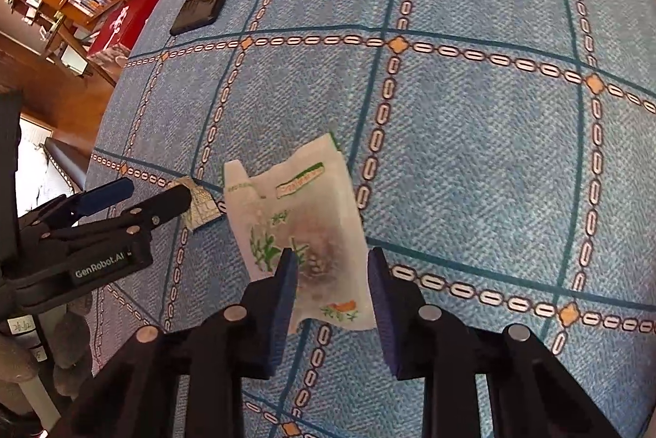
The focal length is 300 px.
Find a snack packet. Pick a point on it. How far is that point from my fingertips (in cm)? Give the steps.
Where the fingertips would meet: at (335, 263), depth: about 12.9 cm
Snack packet: at (300, 204), depth: about 15.9 cm
Forward = object depth - fingertip depth = 15.9 - 12.9 = 3.0 cm
Right of the fingertips: about -1.8 cm
Down from the fingertips: about -2.4 cm
Distance = sqrt(forward^2 + right^2 + down^2) = sqrt(3.0^2 + (-1.8)^2 + (-2.4)^2) = 4.2 cm
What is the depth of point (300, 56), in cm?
19.4
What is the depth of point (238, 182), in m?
0.181
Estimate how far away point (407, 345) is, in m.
0.066
